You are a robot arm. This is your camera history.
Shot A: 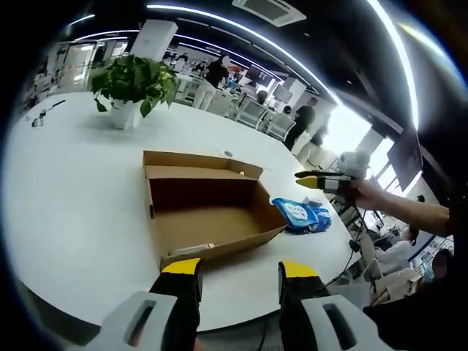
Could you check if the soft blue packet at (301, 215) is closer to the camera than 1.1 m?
Yep

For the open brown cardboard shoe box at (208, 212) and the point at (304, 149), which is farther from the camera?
The point at (304, 149)

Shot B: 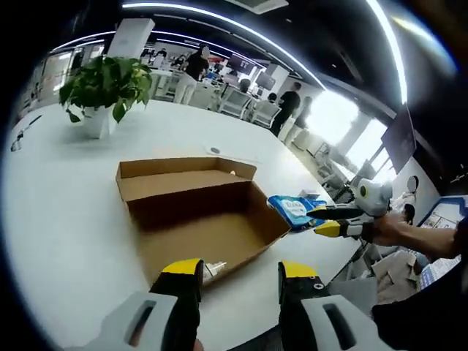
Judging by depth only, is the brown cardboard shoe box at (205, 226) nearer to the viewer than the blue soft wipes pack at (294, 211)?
Yep

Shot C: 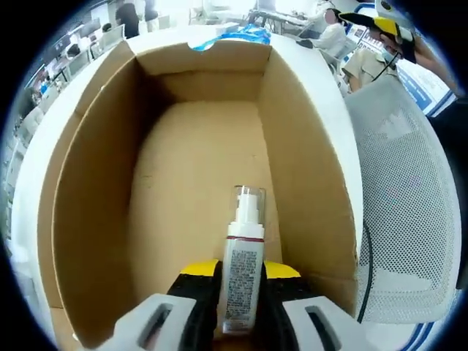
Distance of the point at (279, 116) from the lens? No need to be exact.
Roughly 0.12 m

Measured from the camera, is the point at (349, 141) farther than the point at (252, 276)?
Yep

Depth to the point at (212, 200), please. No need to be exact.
Roughly 0.14 m

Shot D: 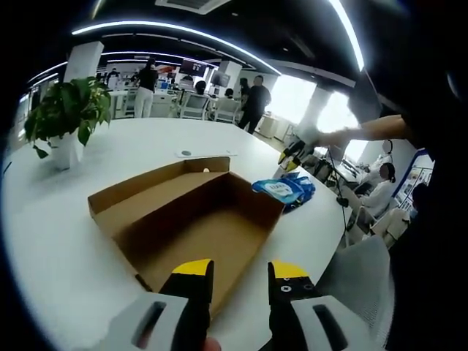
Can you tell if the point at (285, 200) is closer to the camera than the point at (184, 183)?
Nope

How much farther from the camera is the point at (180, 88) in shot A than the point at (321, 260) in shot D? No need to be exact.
2.18 m

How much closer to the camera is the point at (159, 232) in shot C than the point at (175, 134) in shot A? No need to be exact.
0.45 m

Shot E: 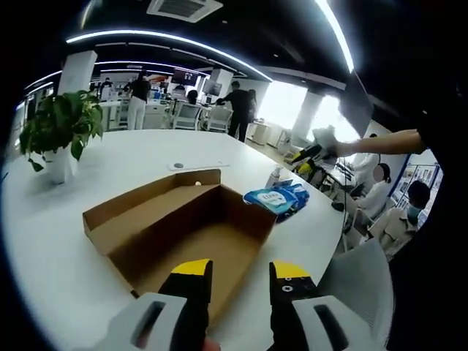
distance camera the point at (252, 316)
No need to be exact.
Roughly 0.20 m

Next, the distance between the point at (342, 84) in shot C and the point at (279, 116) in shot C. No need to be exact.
Roughly 0.91 m

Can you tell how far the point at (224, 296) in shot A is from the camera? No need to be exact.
Roughly 0.24 m

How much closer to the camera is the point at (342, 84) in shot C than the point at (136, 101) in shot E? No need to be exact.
1.17 m

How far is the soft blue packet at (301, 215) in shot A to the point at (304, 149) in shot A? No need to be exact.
Roughly 3.83 m

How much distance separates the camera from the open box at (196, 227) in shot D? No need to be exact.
Roughly 0.31 m

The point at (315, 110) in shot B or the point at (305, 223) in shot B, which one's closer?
The point at (305, 223) in shot B

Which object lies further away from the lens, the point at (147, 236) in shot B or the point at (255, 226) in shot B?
The point at (255, 226) in shot B

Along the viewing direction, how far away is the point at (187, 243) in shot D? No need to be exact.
Roughly 0.27 m

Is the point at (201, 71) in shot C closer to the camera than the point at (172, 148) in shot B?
Yep

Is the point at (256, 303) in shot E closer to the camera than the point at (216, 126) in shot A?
Yep

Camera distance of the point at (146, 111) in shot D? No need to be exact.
Roughly 2.01 m

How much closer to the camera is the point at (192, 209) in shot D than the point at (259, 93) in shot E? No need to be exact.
4.26 m

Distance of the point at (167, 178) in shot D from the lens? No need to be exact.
Roughly 0.37 m

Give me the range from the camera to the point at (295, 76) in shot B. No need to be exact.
Roughly 4.37 m

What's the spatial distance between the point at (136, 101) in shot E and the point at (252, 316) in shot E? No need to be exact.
Roughly 2.86 m

